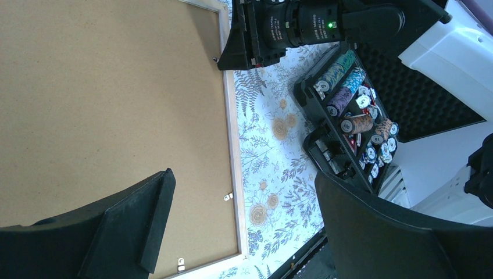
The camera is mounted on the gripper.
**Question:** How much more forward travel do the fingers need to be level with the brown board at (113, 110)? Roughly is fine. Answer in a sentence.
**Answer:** It's 6in.

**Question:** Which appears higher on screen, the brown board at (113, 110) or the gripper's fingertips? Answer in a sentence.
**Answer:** In the picture, the brown board at (113, 110) appears higher than the gripper's fingertips.

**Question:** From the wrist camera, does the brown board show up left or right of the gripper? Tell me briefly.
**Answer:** Looks like left.

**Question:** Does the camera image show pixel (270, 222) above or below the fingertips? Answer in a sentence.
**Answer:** In the camera image, pixel (270, 222) is below the fingertips.

